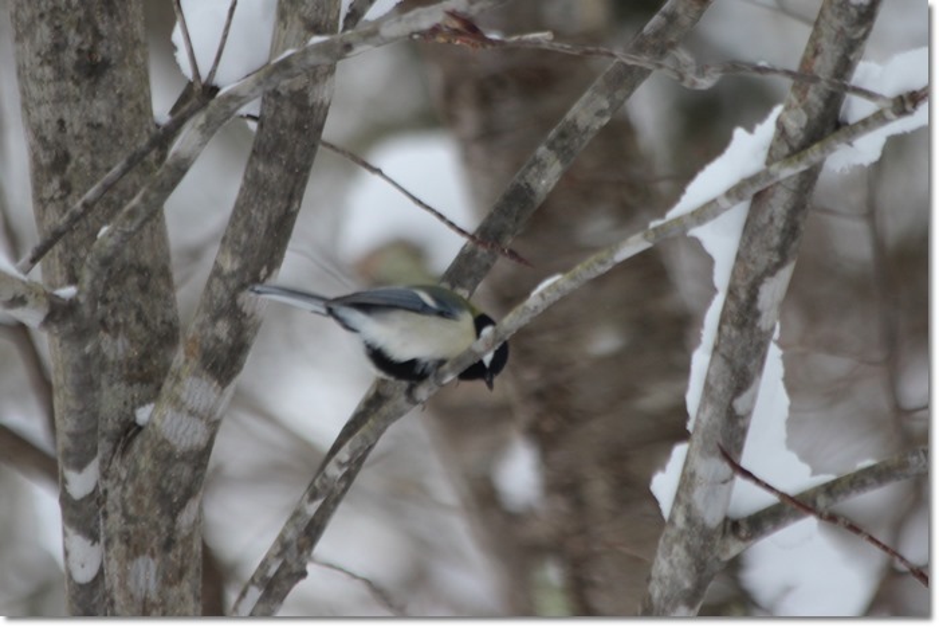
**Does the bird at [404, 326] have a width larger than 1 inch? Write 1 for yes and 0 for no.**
1

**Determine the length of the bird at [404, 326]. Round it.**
6 inches.

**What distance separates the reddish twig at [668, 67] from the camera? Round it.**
29 inches.

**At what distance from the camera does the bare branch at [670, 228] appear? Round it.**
30 inches.

